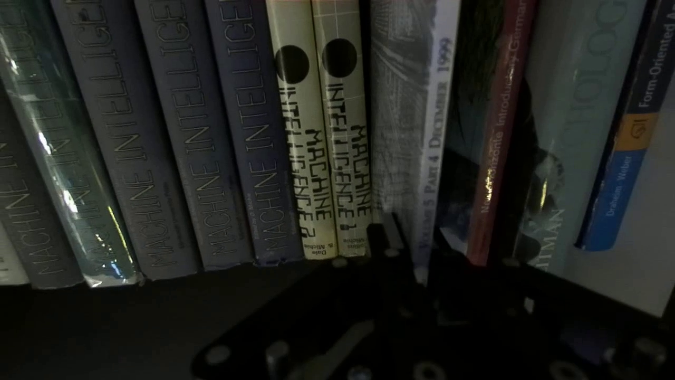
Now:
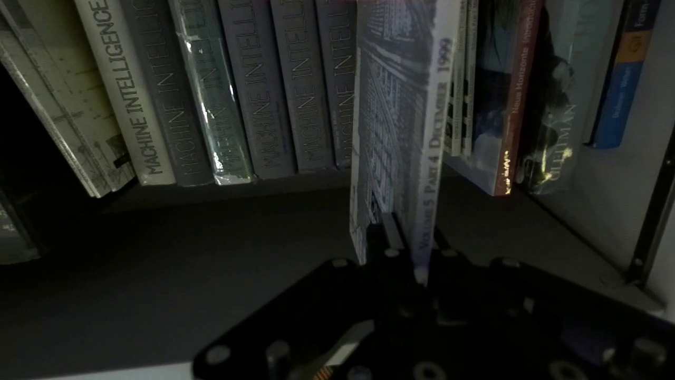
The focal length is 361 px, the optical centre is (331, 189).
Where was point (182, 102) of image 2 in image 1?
[25, 181]
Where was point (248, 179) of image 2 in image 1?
[131, 280]
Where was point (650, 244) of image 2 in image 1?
out of view
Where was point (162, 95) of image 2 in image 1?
out of view
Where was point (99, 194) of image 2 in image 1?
out of view
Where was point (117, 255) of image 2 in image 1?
out of view
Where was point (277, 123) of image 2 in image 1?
[167, 211]
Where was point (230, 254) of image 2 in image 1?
[119, 365]
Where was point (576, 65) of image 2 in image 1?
[567, 161]
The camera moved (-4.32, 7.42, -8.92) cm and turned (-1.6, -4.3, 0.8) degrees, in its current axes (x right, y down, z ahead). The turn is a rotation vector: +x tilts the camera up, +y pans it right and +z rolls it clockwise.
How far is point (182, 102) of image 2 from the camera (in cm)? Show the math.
Same point in image 1: (25, 181)
Lens distortion: small
Without the rotation = (25, 181) rotated by (1.6, 4.3, -0.8) degrees = (68, 176)
Disparity in x = 68 - 182 = -114 px
Pixels from centre = 68 - 331 = -263 px
Depth = (focal length * move right - pixels from centre * move ahead) / disparity = (361 * (-4.32) - (-263) * (-8.92)) / (-114) = (-1559.52 - 2345.96) / (-114) = -3905.48 / (-114) = 34.3 cm
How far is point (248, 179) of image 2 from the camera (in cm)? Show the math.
Same point in image 1: (131, 280)
Lens distortion: small
Without the rotation = (131, 280) rotated by (1.6, 4.3, -0.8) degrees = (167, 269)
Disparity in y = 269 - 179 = 90 px
Pixels from centre = 269 - 189 = 80 px
Depth = (focal length * move down - pixels from centre * move ahead) / disparity = (361 * 7.42 - 80 * (-8.92)) / 90 = (2678.62 - (-713.6)) / 90 = 3392.22 / 90 = 37.7 cm
